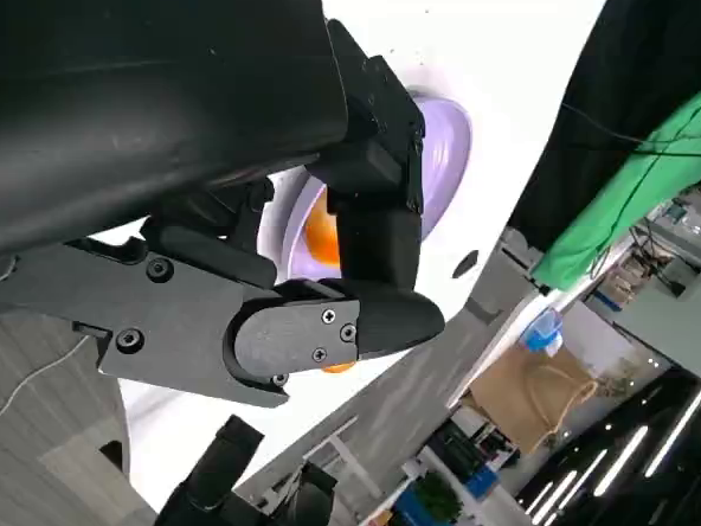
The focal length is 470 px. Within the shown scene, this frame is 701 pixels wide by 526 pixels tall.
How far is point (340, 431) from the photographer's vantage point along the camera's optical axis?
307.2 centimetres

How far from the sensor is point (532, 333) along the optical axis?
1213 millimetres

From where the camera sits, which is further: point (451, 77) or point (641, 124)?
point (641, 124)

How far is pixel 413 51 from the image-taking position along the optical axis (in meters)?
0.309

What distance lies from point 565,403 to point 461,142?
103.3cm

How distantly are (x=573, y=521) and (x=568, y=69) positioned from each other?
489.7 centimetres

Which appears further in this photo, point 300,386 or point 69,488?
point 69,488

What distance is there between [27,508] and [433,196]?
1.695m

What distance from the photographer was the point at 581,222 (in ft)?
2.605

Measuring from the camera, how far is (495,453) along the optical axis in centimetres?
495.8

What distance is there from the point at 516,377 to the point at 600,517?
3644 mm

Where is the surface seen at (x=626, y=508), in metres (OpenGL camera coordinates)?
(2.271, -2.029, -3.747)

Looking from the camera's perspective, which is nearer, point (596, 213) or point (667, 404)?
point (596, 213)

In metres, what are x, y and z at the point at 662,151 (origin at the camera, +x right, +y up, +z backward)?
(0.458, 0.165, -0.674)

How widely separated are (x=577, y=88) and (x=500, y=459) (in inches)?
196.89

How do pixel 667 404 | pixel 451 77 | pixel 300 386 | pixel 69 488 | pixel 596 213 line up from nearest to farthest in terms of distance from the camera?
pixel 451 77, pixel 300 386, pixel 596 213, pixel 69 488, pixel 667 404

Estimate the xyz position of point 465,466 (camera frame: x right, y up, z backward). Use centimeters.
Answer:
(124.0, -219.2, -496.1)

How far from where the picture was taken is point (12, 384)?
1.081 meters

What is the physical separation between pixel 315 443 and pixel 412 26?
2.986 meters

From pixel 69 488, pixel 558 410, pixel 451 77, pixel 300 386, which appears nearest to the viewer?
pixel 451 77

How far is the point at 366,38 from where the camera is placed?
10.72 inches

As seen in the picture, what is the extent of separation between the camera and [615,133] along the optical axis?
2.264 ft

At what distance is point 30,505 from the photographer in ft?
4.709
